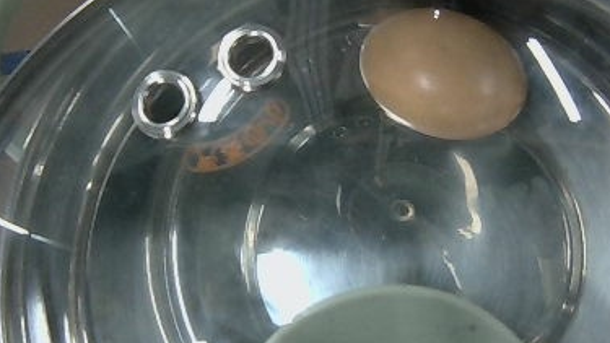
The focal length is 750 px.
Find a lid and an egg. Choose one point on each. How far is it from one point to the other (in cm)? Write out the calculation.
Lid: at (59, 303), depth: about 22.4 cm
Egg: at (441, 72), depth: about 24.4 cm
Gap in the image plane: about 13.7 cm
Depth gap = 24.4 - 22.4 = 2.0 cm
Straight-line distance = sqrt(gap in the image plane^2 + depth gap^2) = sqrt(13.7^2 + 2.0^2) = 13.8 cm
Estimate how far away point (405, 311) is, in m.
0.168
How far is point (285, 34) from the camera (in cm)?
22.9
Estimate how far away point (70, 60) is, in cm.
20.0
